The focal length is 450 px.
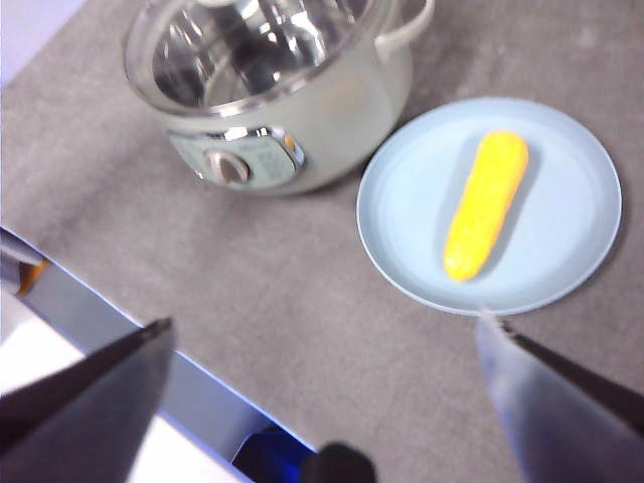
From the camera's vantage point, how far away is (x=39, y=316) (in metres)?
0.507

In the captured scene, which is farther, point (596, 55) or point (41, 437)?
point (596, 55)

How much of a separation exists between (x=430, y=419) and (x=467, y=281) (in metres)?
0.108

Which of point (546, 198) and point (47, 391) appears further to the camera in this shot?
point (546, 198)

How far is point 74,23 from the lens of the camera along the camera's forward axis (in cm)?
74.9

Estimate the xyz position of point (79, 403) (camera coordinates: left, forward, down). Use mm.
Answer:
(47, 85, 31)

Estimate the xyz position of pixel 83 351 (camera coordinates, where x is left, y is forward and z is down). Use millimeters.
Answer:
(252, 465, 114)

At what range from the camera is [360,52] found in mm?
339

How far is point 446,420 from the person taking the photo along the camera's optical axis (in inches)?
12.74

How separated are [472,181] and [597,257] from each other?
10.3 cm

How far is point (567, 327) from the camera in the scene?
32.6 centimetres

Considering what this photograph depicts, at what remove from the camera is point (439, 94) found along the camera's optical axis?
45.6cm

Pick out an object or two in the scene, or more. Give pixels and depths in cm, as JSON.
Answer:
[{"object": "yellow corn", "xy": [485, 204], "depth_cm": 34.6}, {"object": "light-blue plate", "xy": [574, 192], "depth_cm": 36.4}, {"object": "sage-green steamer", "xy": [342, 112], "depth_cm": 36.0}]

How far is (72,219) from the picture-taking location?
1.754ft

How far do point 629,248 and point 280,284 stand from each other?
28.0 centimetres

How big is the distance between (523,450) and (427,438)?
23.2 centimetres

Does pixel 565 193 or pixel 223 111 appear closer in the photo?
pixel 223 111

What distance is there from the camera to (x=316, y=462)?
0.130 m
